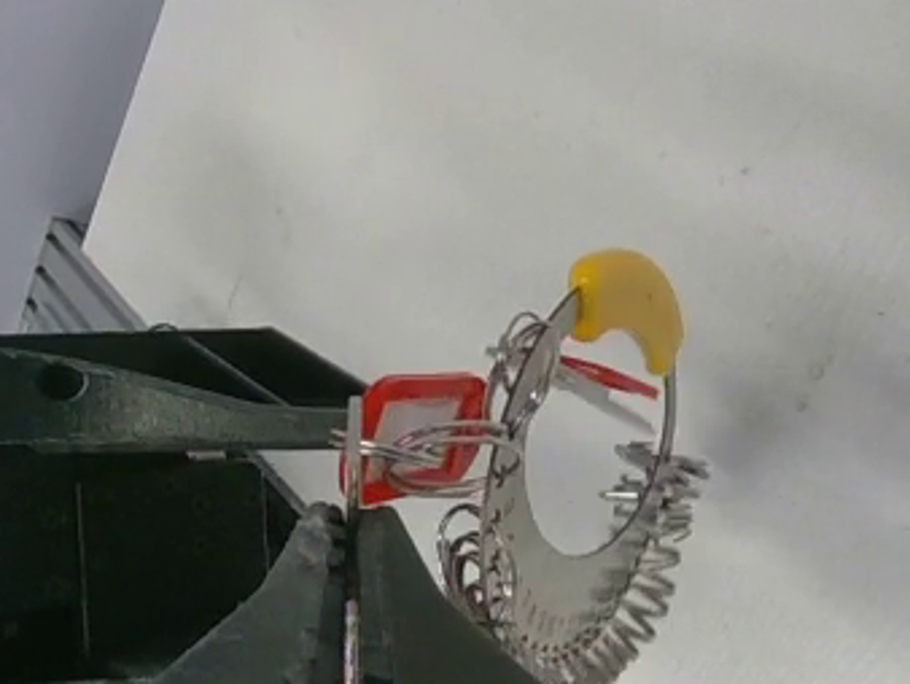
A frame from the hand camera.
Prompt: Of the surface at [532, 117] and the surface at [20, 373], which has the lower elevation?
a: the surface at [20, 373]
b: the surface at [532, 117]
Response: b

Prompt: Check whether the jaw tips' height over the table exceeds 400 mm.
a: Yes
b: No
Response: b

